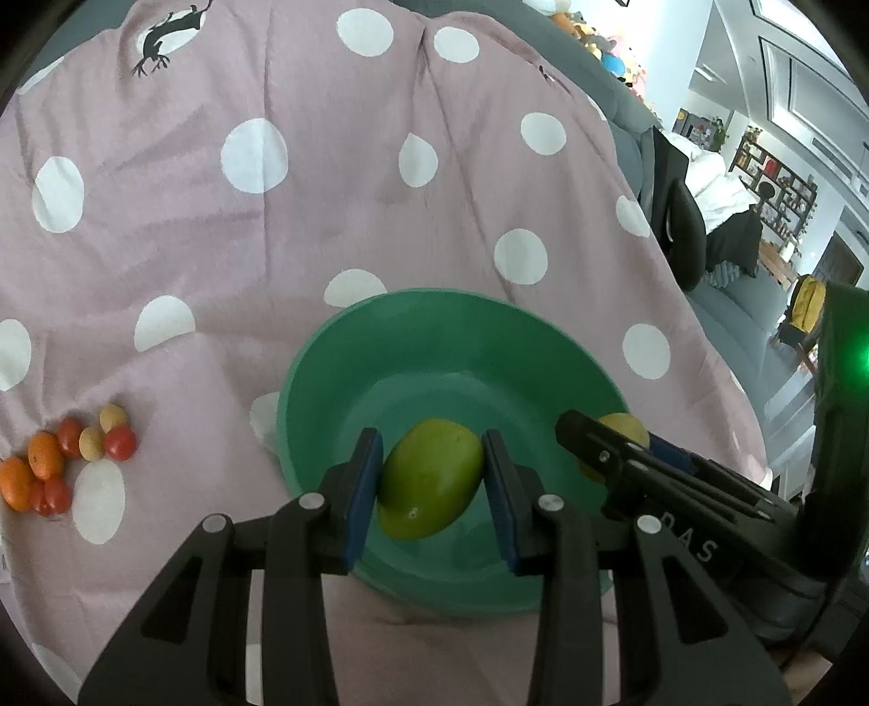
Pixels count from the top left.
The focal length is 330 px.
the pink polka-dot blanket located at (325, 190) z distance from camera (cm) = 29.8
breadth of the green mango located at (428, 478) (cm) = 3.1
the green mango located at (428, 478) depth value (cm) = 9.8
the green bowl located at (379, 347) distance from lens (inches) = 9.3
